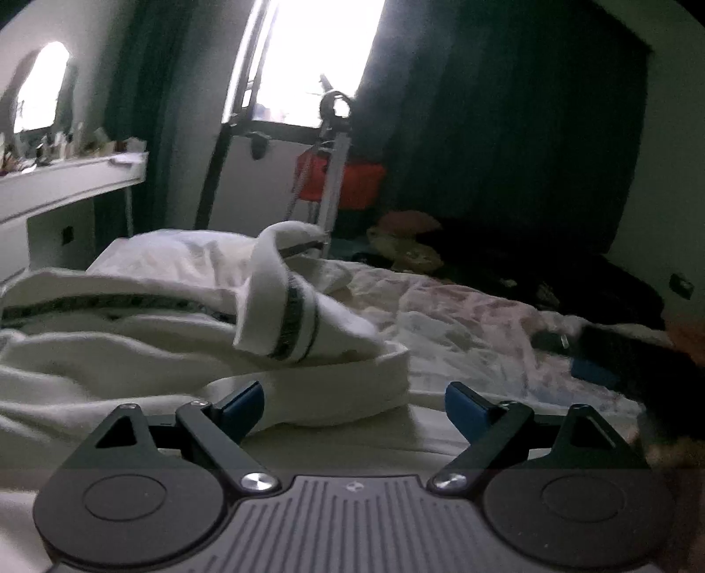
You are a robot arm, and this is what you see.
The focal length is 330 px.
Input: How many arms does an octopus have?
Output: An octopus has eight arms.
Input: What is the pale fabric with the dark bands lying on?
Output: The pale fabric is lying on the bed.
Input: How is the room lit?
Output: The room is dim, with bright daylight coming in through the window.
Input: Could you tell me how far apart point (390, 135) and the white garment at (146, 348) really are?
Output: About 4.8 feet apart.
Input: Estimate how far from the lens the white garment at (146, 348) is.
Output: Depth: 0.8 feet.
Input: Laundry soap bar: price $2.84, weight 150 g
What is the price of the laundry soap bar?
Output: The laundry soap bar costs $2.84.
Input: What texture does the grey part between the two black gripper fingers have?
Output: Parallel raised ridges
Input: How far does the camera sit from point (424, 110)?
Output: 4.4 feet or so.
